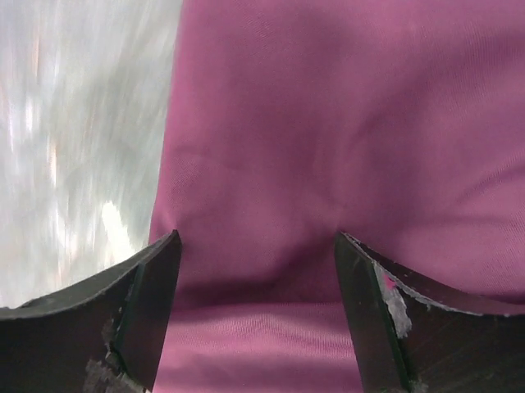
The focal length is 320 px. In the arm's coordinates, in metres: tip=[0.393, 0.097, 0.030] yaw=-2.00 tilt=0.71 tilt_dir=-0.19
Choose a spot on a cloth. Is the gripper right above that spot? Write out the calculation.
Cloth: pixel (365, 119)
Spot straight below the gripper: (258, 240)
Error right in the picture ≈ 0.046 m
Error up in the picture ≈ 0.055 m
Picture right, in the arm's axes = (cos(yaw), sin(yaw)) = (cos(-2.00), sin(-2.00)) = (-0.416, -0.909)
Picture up, in the arm's axes = (-sin(yaw), cos(yaw)) = (0.909, -0.416)
Move = error right × picture right + error up × picture up = 0.046 × (-0.416, -0.909) + 0.055 × (0.909, -0.416) = (0.031, -0.065) m
Target = tip + move = (0.393, 0.097) + (0.031, -0.065) = (0.424, 0.032) m
Distance to move = √(0.031² + (-0.065)²) = 0.072 m
Lined up (within 0.02 m)? 0.072 ≥ 0.02, so no
